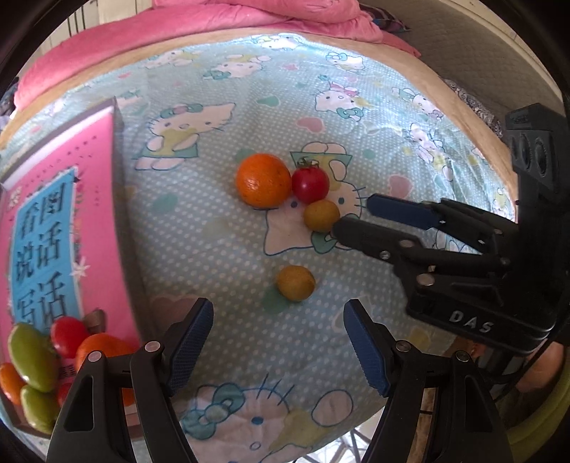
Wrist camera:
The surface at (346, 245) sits 12.9 cm from the camera.
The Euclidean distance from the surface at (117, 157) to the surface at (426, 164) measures 33.1 cm.
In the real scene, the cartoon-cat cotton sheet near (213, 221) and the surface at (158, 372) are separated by 11.0 cm, point to point.
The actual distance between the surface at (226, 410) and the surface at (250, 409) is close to 1.5 cm.
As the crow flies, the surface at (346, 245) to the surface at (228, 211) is 8.6 cm.
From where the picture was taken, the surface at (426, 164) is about 21.5 cm away.
